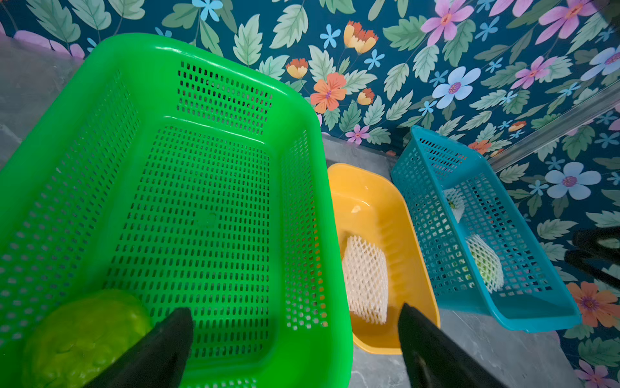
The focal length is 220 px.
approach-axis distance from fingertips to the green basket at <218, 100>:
285mm
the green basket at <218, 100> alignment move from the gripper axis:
left by 120mm; up by 60mm
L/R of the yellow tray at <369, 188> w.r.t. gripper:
right
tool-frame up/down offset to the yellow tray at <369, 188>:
down by 80mm
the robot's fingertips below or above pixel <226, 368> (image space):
above
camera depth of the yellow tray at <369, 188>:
396mm
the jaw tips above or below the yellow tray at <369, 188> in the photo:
below
